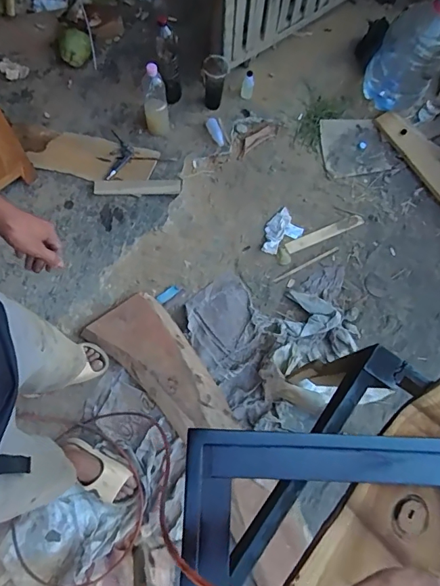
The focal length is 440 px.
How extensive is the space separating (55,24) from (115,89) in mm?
313

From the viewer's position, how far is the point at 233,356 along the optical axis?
4.549ft

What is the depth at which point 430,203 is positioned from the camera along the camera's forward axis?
1.594 m

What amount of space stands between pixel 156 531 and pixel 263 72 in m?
1.568

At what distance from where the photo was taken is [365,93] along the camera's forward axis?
1.638m

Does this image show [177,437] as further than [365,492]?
Yes

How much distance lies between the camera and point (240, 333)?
1417 millimetres

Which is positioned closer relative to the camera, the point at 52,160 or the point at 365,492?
the point at 365,492

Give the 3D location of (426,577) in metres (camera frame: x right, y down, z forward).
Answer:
(0.163, 0.224, 0.344)

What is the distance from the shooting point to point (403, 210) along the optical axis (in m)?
1.584

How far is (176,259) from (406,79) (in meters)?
1.023

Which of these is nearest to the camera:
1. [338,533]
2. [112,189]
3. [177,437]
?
[338,533]

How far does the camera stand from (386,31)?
1552mm

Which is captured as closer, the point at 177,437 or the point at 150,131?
the point at 177,437

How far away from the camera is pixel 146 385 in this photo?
4.319 feet

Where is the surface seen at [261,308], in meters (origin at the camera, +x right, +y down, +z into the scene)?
(0.138, 0.053, 1.451)

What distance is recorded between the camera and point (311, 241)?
60.83 inches

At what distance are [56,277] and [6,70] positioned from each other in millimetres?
792

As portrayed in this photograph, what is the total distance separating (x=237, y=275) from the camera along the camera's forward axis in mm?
1476

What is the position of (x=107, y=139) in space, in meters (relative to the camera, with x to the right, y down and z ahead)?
(-0.379, -0.519, 1.483)

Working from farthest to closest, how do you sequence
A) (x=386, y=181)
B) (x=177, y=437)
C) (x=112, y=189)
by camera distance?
(x=386, y=181), (x=112, y=189), (x=177, y=437)

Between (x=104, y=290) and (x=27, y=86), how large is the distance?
0.801m

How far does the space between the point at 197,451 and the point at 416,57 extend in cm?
147.3
